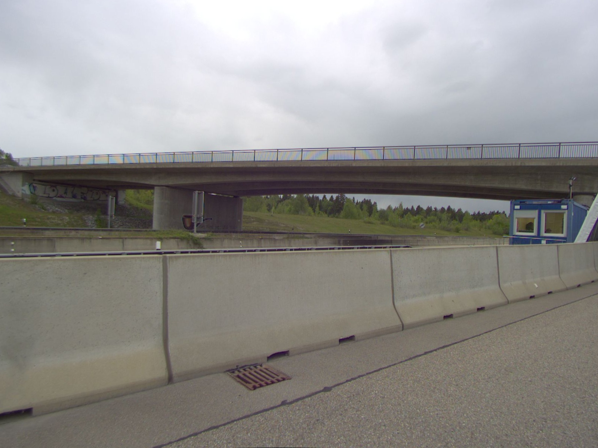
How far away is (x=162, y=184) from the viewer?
43.0 meters

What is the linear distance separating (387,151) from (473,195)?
14.7m

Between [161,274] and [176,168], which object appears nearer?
[161,274]

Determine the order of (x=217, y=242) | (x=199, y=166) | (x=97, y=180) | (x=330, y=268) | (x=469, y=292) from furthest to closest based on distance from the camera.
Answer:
(x=97, y=180) → (x=199, y=166) → (x=217, y=242) → (x=469, y=292) → (x=330, y=268)

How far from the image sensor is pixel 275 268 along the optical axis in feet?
14.4

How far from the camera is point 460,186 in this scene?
36643 millimetres

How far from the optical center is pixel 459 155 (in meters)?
30.2

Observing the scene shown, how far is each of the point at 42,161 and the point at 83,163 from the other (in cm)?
790

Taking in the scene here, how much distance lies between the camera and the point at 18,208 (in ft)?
147

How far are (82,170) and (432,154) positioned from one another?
41887 millimetres

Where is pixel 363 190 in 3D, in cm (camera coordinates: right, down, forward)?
(771, -386, 4490)

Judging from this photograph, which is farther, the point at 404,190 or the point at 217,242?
the point at 404,190

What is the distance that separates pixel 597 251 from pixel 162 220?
130ft

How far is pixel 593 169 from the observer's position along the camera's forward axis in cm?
2847

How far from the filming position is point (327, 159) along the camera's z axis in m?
33.9

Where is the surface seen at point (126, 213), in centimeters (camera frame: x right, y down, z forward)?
(-2722, -158, 5674)

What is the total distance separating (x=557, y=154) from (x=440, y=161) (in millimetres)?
7946

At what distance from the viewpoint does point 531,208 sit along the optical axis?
1845 cm

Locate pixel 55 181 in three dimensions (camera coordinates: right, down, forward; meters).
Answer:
(-36.69, -6.13, 53.68)

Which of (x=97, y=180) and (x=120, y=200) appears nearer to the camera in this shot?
(x=97, y=180)

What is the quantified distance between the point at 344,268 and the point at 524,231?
17203mm

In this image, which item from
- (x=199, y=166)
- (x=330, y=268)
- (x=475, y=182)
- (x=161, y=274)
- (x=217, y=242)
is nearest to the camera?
(x=161, y=274)

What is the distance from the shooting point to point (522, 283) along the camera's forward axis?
856 cm
